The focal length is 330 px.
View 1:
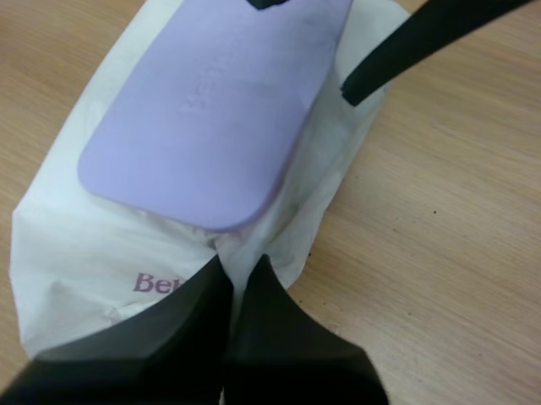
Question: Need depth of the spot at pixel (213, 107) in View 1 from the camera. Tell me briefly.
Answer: Approximately 11.6 centimetres.

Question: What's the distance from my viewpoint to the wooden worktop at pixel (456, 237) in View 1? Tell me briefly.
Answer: The camera is 17.8 centimetres from the wooden worktop at pixel (456, 237) in View 1.

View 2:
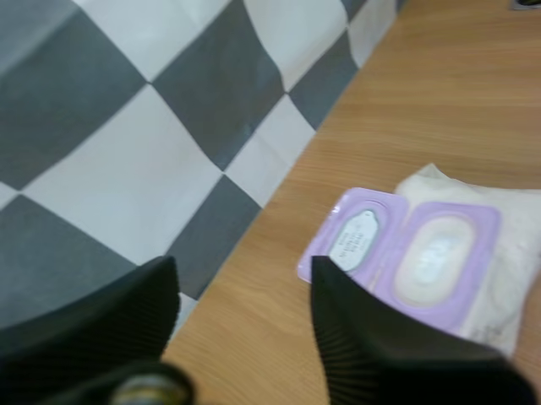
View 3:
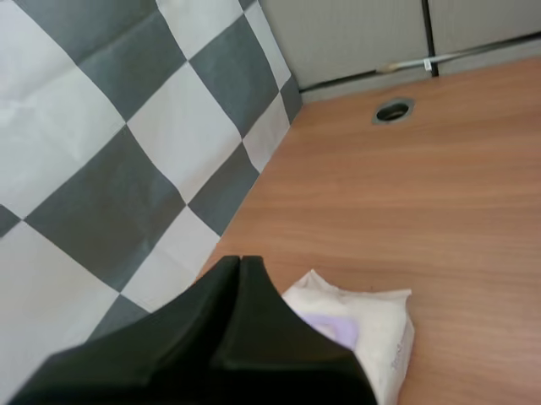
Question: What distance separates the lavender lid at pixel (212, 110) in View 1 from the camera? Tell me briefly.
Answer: Estimated at 11.5 centimetres.

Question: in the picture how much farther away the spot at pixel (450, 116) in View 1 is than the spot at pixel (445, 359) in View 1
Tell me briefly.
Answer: About 5.5 centimetres further away.

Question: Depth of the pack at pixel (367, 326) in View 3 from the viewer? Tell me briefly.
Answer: Roughly 27.0 centimetres from the viewpoint.

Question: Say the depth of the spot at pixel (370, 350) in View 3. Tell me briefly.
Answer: The camera is 25.4 centimetres from the spot at pixel (370, 350) in View 3.

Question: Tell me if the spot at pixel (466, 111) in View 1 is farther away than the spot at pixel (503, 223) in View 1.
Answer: yes

